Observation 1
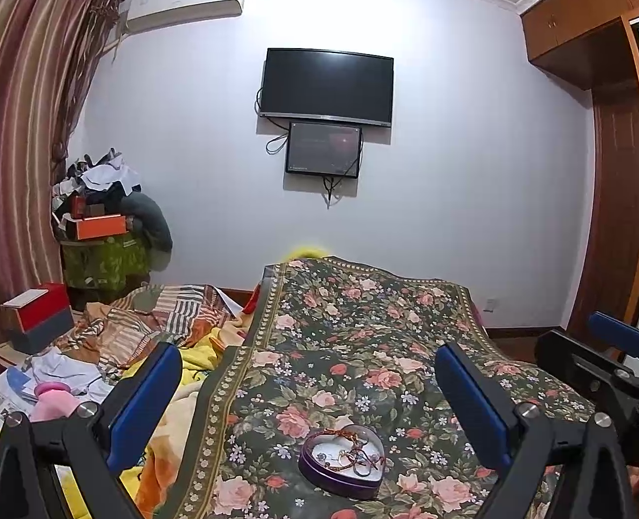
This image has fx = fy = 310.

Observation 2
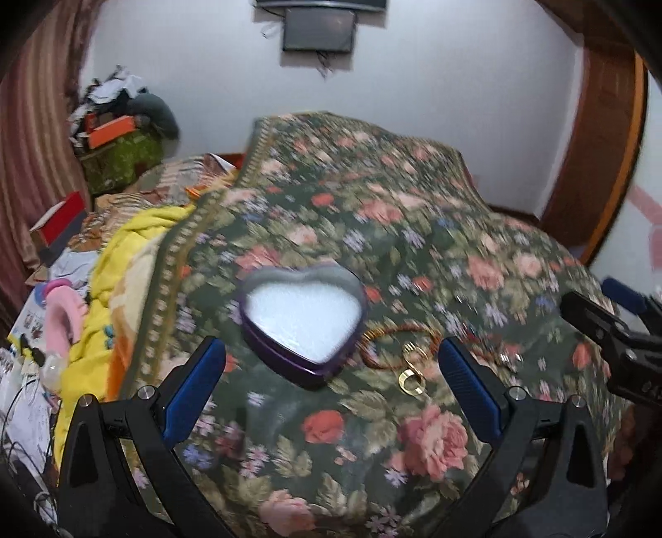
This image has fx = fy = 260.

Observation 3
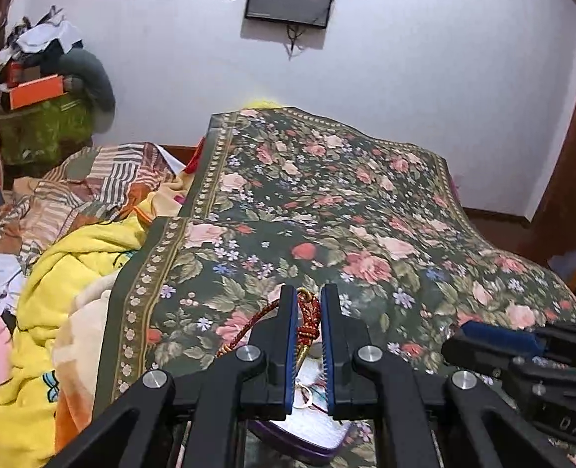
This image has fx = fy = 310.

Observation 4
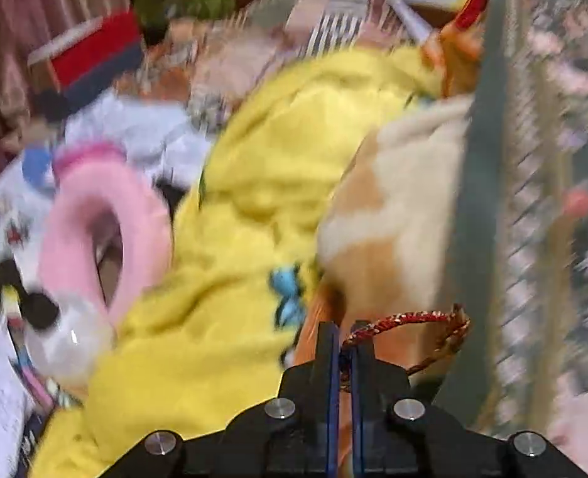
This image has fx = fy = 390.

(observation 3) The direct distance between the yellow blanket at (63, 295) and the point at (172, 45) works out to 5 feet.
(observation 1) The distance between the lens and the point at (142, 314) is 3 feet.
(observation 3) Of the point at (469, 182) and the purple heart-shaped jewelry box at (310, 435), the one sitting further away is the point at (469, 182).
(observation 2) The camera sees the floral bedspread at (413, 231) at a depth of 1 foot.
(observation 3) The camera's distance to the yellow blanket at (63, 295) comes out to 1 foot.
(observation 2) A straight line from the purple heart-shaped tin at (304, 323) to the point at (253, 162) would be 2 feet long.
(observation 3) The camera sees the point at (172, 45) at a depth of 4 feet.
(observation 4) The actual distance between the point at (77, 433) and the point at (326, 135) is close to 1 foot.
